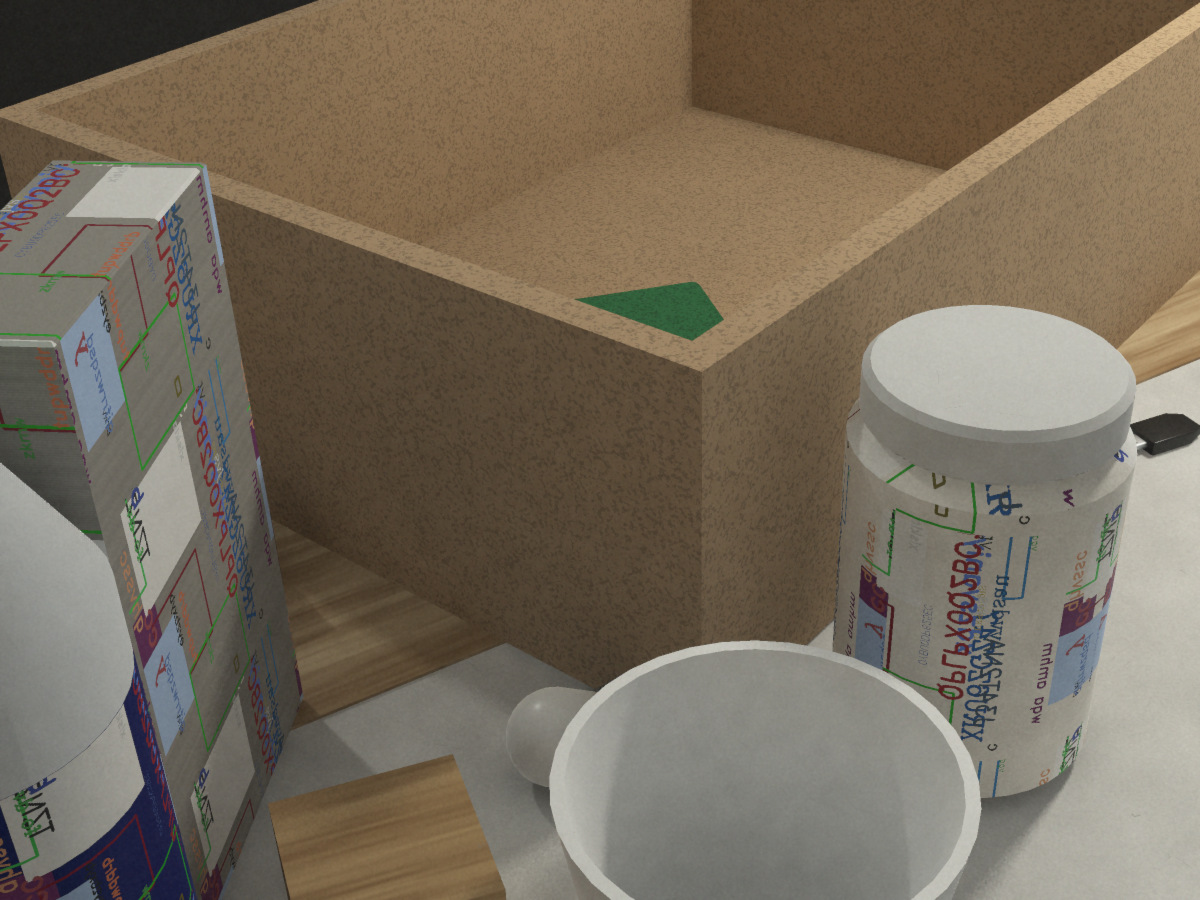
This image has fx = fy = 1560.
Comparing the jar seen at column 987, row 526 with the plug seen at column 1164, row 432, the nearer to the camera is the jar.
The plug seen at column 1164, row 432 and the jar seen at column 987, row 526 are 22.2 centimeters apart.
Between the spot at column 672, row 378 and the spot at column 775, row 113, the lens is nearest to the spot at column 672, row 378.
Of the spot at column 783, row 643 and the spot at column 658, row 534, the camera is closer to the spot at column 783, row 643.
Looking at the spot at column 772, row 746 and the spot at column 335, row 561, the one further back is the spot at column 335, row 561.
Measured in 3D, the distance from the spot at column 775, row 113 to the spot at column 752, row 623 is 43.5 centimeters.
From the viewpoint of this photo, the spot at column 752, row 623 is 43.4 centimeters away.
